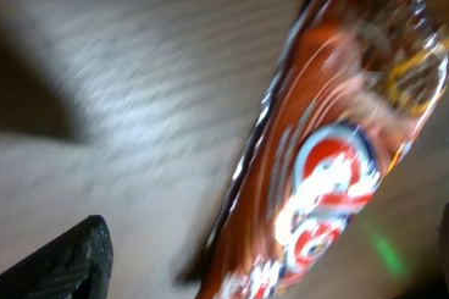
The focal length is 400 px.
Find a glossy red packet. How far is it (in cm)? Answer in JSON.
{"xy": [384, 27], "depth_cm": 10.2}
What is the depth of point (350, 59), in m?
0.108
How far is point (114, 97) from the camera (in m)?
0.106
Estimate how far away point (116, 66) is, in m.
0.102
